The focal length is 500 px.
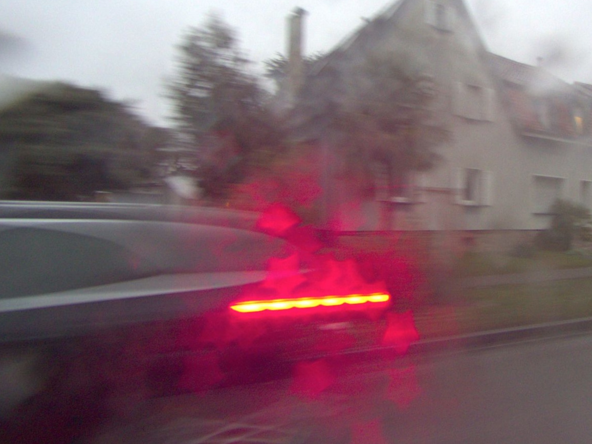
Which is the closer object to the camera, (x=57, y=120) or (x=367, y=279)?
(x=367, y=279)

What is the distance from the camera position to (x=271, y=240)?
10.4ft

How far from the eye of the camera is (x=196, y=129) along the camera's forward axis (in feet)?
46.5

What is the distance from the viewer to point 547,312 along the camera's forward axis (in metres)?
7.09

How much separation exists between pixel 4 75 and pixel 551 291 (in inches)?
447

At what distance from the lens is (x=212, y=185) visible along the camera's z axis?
1470 cm

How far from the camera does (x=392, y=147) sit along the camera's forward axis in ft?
39.3

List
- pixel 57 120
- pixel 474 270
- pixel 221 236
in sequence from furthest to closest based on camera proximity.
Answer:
pixel 474 270 > pixel 57 120 > pixel 221 236

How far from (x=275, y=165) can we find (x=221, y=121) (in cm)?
278

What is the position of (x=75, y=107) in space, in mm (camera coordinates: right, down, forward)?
(-4257, -2163, 10666)

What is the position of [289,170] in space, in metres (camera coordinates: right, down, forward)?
(-0.14, -1.25, 12.66)

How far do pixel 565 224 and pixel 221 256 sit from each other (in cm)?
1909

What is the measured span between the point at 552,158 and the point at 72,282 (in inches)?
774

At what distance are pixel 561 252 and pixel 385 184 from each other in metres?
7.38

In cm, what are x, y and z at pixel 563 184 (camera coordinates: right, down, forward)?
(1105, -148, 1947)

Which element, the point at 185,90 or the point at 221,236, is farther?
the point at 185,90

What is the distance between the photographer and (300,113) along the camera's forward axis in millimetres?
17065

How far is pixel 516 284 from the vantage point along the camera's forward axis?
945 cm

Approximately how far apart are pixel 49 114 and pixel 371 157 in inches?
321

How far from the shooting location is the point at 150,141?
1210 cm

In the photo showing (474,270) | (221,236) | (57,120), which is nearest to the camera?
(221,236)

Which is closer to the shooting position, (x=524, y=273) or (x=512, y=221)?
(x=524, y=273)

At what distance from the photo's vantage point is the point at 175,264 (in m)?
2.91
